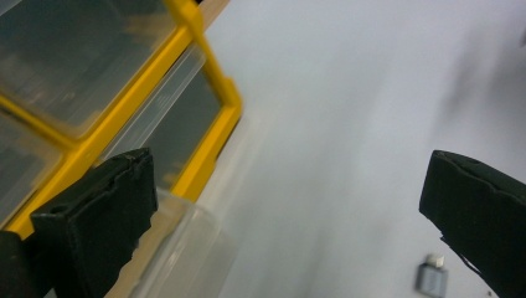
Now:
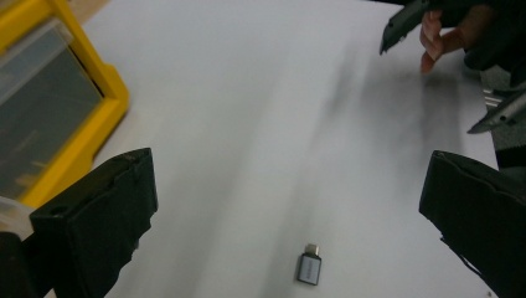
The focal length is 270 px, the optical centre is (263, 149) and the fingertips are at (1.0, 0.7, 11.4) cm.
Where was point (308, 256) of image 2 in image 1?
[429, 267]
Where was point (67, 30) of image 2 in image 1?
[202, 52]
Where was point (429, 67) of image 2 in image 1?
out of view
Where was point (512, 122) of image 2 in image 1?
out of view
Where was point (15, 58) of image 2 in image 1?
[169, 82]
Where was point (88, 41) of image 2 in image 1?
[215, 59]
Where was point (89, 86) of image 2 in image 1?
[212, 97]
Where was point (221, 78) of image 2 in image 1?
[325, 80]
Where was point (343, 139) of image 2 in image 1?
[463, 139]
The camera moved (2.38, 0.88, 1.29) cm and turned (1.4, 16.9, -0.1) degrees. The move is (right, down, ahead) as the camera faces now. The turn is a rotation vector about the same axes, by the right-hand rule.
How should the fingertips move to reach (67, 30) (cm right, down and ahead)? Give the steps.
In image 1: (202, 52)
Lens distortion: small
With the camera's turn undone = (202, 52) rotated by (-1.4, -16.9, 0.1) degrees = (111, 48)
Shift in x = 111 - 67 = 44 px
Pixels from centre = 111 - 263 = -152 px
Depth = (focal length × move right - pixels from centre × move ahead) / shift = (270 × 2.38 - (-152) × 1.29) / 44 = (642.6 - (-196.08)) / 44 = 838.68 / 44 = 19.1 cm
Right of the camera ≈ -14.0 cm
Down from the camera ≈ -8.5 cm
Offset = (right, down, depth) - fingertips = (-14.0, -8.5, 19.1) - (1.0, 0.7, 11.4) = (-15.0, -9.2, 7.7) cm
Between the fingers? no
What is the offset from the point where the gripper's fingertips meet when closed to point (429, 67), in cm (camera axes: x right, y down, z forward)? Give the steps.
In image 1: out of view, so can't triangulate
Estimated depth ≈ 25.1 cm
Right of the camera ≈ 15.7 cm
Down from the camera ≈ -7.7 cm
Offset = (right, down, depth) - fingertips = (15.7, -7.7, 25.1) - (1.0, 0.7, 11.4) = (14.7, -8.4, 13.7) cm
Between the fingers? no
